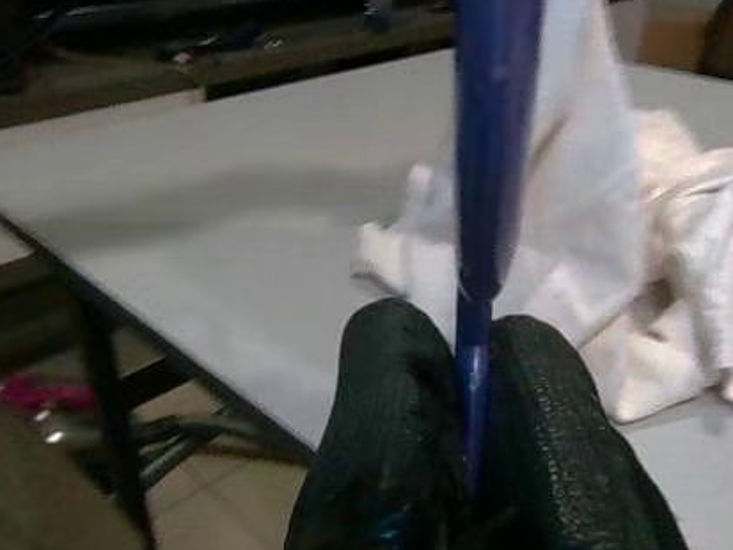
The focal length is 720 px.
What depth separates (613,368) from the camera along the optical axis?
1.006 feet

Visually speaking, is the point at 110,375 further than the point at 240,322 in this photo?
Yes

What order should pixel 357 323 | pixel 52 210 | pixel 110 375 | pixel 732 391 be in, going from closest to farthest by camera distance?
pixel 357 323, pixel 732 391, pixel 52 210, pixel 110 375

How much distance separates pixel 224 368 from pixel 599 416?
0.286 meters

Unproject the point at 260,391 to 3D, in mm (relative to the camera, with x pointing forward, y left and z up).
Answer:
(322, 48, -53)

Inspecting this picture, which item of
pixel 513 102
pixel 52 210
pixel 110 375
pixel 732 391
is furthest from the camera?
pixel 110 375

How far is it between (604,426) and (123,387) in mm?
661

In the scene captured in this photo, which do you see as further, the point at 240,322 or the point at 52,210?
the point at 52,210

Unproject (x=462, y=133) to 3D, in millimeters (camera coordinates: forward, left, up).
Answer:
(66, -9, 13)

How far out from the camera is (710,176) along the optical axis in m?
0.408

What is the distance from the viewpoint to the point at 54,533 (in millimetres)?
534

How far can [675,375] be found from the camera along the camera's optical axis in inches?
12.04

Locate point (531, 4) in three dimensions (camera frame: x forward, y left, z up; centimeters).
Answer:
(6.5, -1.5, 2.5)

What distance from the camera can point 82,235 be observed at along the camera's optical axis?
18.46 inches

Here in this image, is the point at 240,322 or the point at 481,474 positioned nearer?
the point at 481,474

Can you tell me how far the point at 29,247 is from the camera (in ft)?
1.583

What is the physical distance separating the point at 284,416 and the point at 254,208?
0.219 meters

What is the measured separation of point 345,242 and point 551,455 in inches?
15.08

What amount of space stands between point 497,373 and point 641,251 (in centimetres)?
25.2

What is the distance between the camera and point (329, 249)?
436 mm

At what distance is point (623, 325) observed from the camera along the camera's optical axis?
0.319 meters

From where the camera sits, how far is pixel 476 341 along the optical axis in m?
0.077
